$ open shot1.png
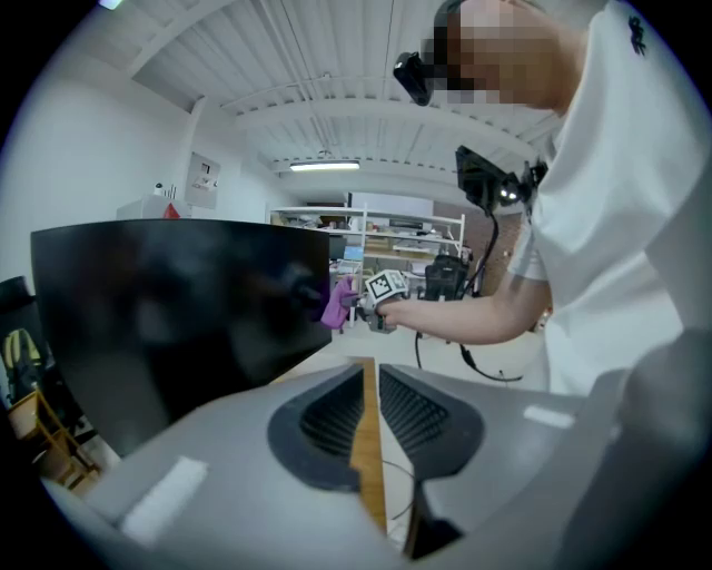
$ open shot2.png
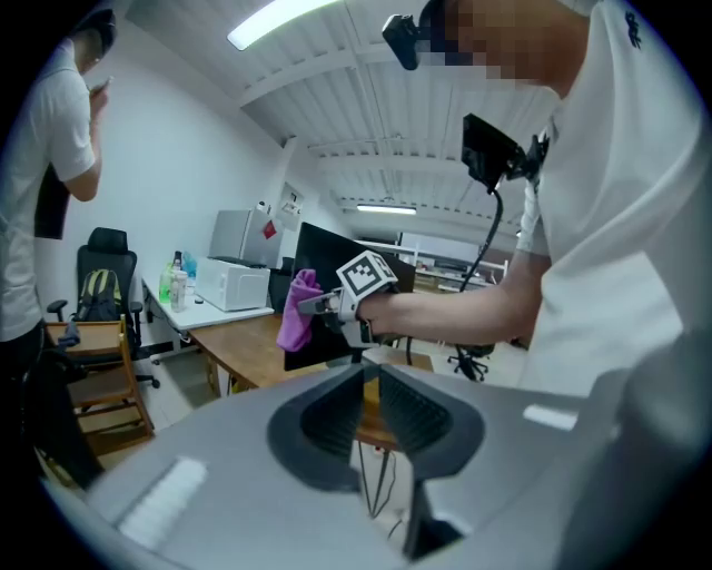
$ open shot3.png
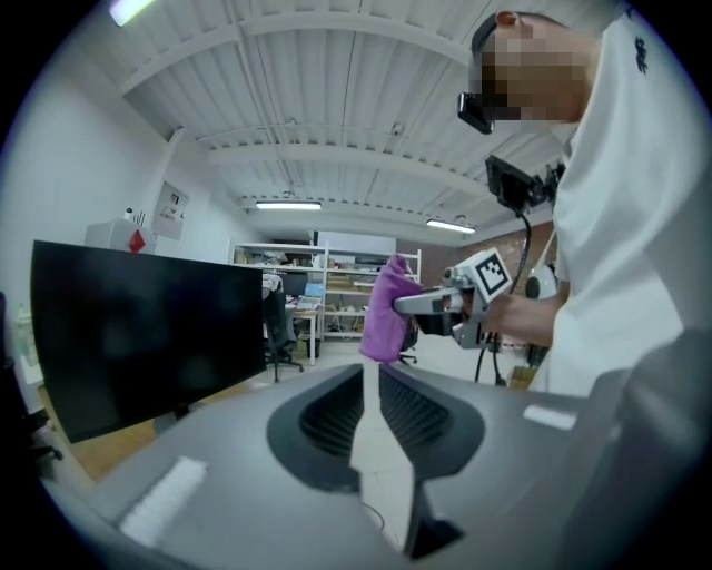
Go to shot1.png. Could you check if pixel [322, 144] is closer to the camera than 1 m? No
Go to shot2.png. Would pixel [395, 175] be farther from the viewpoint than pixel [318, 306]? Yes
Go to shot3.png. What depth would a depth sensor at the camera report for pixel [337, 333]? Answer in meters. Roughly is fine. Looks like 2.9 m.
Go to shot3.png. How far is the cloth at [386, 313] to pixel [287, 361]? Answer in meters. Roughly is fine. ~2.1 m
